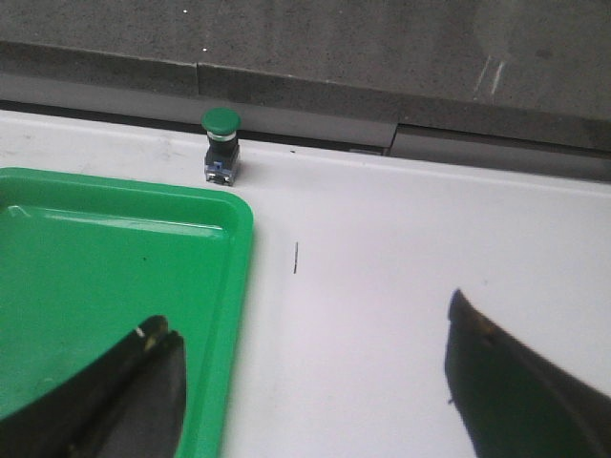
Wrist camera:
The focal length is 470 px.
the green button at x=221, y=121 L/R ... left
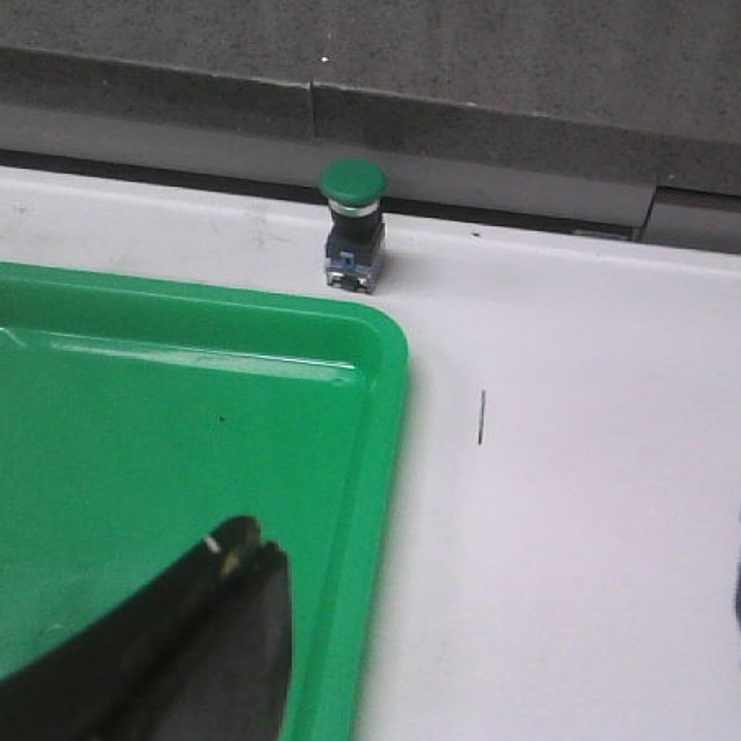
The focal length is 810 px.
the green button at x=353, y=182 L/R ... left
